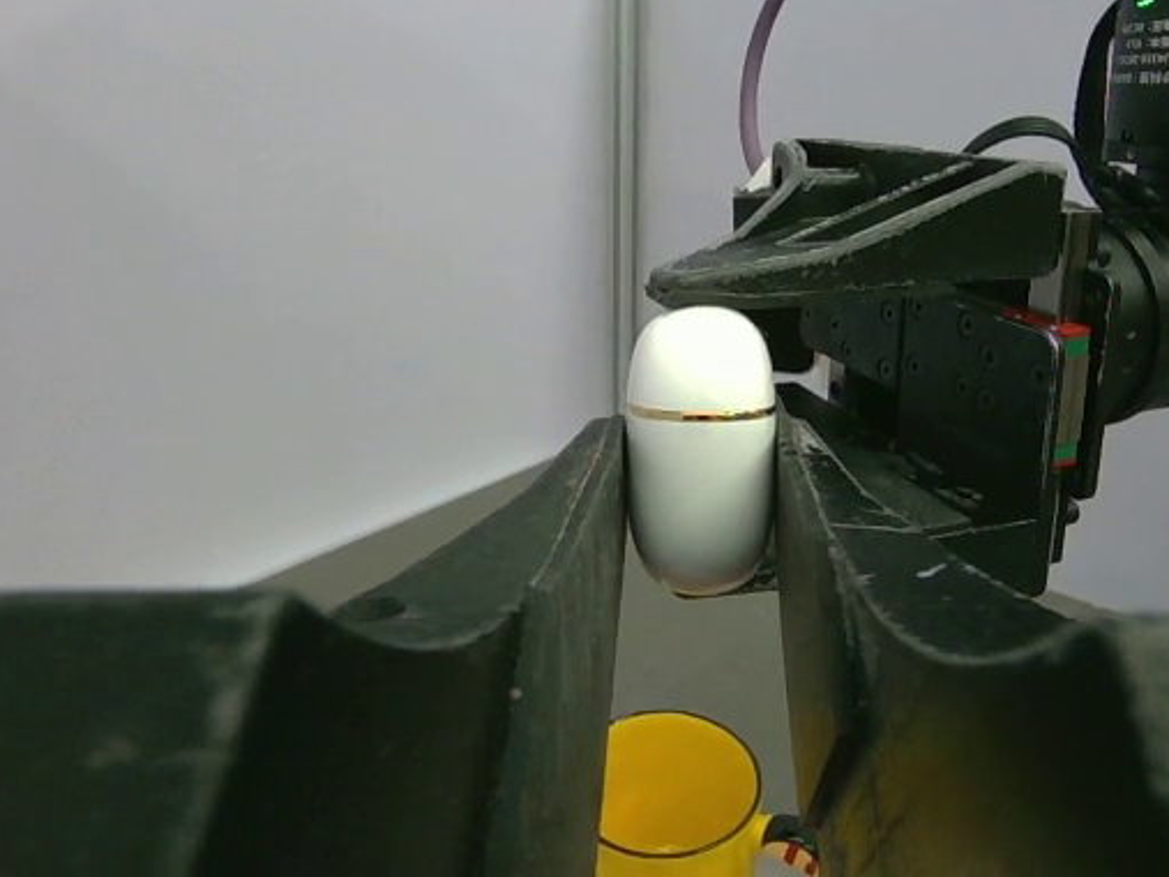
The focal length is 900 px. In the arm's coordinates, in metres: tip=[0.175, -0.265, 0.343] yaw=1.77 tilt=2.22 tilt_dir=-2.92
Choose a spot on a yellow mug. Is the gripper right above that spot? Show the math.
Yellow mug: pixel (683, 783)
Spot straight below the gripper: (697, 440)
Offset right in the image ≈ -0.008 m
Offset up in the image ≈ 0.239 m (as if seen from straight overhead; perspective puts the point's pixel below the landing spot)
Image right, in the arm's axes = (cos(yaw), sin(yaw)) = (cos(1.77), sin(1.77)) = (-0.198, 0.980)
Image up, in the arm's axes = (-sin(yaw), cos(yaw)) = (-0.980, -0.198)
Move = offset right * image right + offset up * image up = -0.008 * (-0.198, 0.980) + 0.239 * (-0.980, -0.198) = (-0.233, -0.055) m
Goal = tip + move = (0.175, -0.265) + (-0.233, -0.055) = (-0.058, -0.320) m
Distance to move = sqrt((-0.233)^2 + (-0.055)^2) = 0.239 m
Lined up (within 0.02 m)? 0.239 >= 0.02, so no
